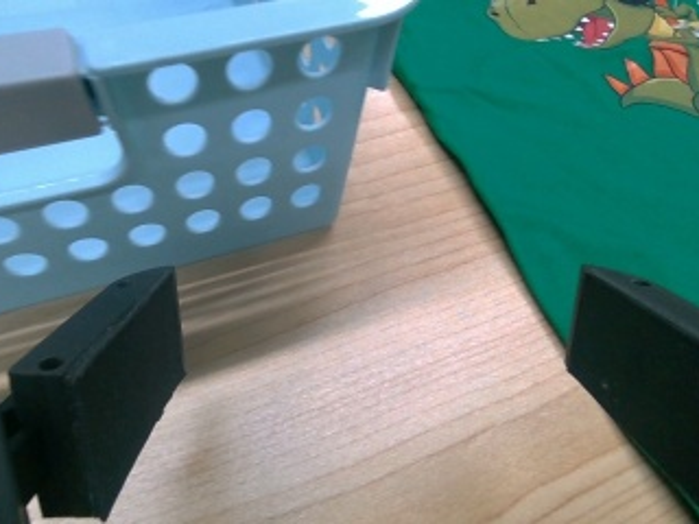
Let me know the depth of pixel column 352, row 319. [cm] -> 14.4 cm
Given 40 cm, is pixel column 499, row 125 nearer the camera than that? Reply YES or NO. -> YES
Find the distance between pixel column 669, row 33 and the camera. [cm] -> 25.7 cm
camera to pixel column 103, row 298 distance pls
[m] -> 0.077 m
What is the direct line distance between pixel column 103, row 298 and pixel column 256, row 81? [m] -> 0.053 m
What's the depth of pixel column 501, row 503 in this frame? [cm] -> 12.1 cm
